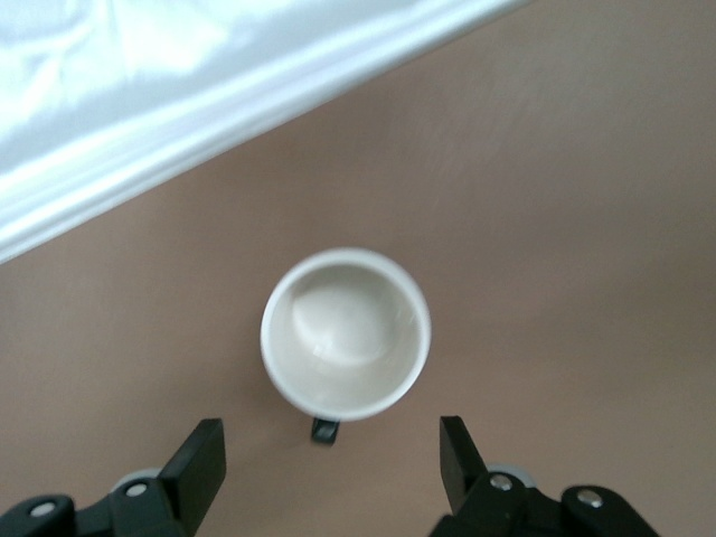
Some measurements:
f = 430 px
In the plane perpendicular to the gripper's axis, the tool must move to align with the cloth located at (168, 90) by 125 mm to the left and 171 mm up.
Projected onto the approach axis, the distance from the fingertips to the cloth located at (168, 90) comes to 165 mm.
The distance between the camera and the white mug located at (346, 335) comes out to 311 mm.
